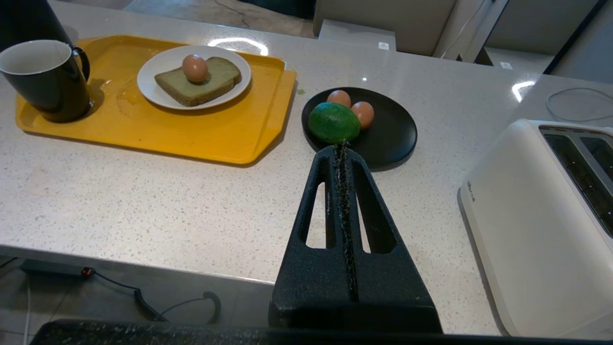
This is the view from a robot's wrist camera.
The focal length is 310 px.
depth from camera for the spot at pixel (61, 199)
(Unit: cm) Somewhere near 40.6 cm.
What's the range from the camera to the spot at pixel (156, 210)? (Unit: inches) Approximately 16.2 in.
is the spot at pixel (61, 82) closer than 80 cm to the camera Yes
